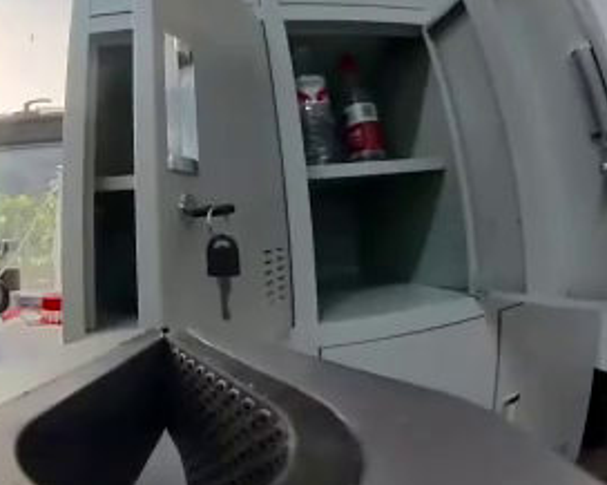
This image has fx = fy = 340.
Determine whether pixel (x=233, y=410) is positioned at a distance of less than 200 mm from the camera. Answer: Yes.
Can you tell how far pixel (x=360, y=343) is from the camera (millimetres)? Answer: Around 466 mm.
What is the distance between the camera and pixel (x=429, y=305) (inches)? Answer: Around 20.0 in.
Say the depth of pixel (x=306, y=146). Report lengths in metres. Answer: Around 0.542 m.
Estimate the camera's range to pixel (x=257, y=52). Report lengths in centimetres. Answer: Around 39.2 cm.
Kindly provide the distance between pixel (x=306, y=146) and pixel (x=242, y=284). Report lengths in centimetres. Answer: Around 30.7 cm.
